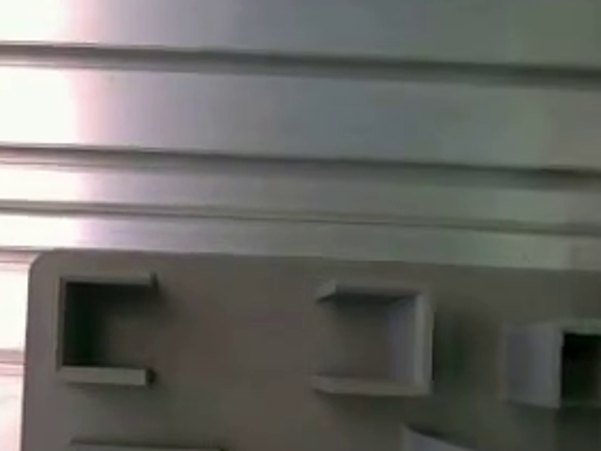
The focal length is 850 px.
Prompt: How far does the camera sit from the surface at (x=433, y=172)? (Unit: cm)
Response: About 34.4cm.

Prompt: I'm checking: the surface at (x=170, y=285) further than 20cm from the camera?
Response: Yes.

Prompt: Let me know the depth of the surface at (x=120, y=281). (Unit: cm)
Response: About 27.6cm.

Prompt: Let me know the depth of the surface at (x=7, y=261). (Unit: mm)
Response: About 317mm.

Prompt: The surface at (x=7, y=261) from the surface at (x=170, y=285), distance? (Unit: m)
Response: About 0.065m.

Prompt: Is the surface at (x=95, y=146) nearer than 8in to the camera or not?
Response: No.

